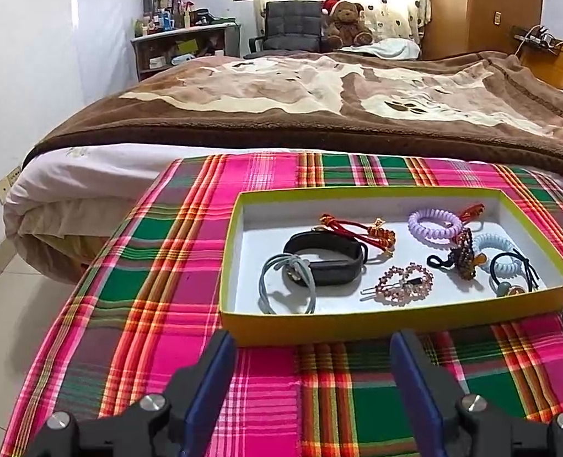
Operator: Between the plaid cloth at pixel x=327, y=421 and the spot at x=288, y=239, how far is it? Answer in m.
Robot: 0.15
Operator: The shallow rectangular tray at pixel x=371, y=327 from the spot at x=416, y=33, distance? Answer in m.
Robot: 2.72
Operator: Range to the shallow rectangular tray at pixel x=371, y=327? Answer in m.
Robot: 0.20
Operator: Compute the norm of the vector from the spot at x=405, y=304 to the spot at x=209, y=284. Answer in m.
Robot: 0.15
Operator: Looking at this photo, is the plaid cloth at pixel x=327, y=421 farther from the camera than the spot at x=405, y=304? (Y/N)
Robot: N.
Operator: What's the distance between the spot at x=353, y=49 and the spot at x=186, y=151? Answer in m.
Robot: 2.00
